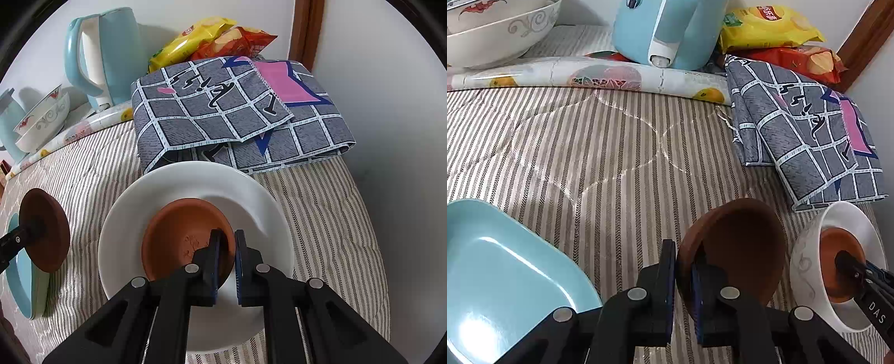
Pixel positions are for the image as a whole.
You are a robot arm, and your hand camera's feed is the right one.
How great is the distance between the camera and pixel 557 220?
16.8 centimetres

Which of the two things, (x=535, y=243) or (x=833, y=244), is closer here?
(x=535, y=243)

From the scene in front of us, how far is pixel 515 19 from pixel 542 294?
25.8 centimetres

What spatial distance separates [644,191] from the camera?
7.87 inches

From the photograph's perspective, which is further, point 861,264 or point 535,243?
point 861,264

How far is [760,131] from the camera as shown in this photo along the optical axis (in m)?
0.223

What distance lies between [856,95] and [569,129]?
1.951 feet

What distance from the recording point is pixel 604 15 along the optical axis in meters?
0.330

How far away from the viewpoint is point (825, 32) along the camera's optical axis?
1.209 ft

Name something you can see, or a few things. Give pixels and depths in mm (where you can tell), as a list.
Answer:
- light blue plate [482, 289]
- folded grey checked cloth [802, 132]
- dark brown dish [742, 247]: 129 mm
- floral mat [548, 74]: 216 mm
- white bowl [809, 261]: 149 mm

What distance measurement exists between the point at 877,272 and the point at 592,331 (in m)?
0.222

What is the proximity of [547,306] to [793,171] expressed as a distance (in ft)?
0.731

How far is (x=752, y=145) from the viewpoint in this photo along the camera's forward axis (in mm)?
236

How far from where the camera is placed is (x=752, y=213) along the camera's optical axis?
0.121 metres

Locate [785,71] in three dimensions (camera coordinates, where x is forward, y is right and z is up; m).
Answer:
(0.254, 0.144, 0.141)

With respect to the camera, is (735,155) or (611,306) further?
(735,155)

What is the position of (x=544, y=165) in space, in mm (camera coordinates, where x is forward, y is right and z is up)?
(188, -110, 15)

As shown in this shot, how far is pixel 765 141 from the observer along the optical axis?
22.0cm
